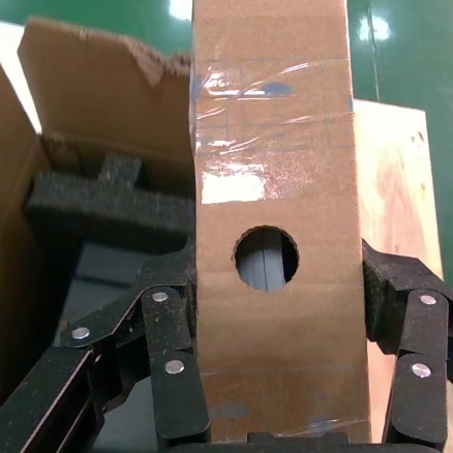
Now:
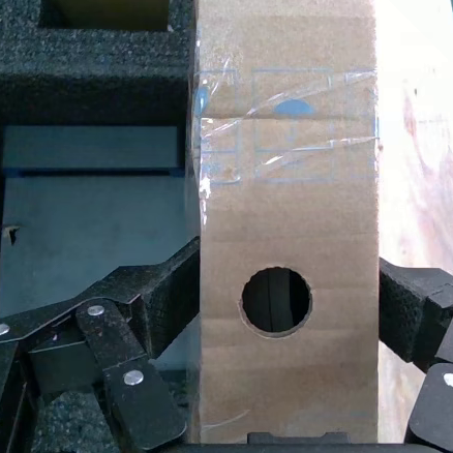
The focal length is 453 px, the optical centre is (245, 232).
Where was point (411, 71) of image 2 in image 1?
[393, 232]
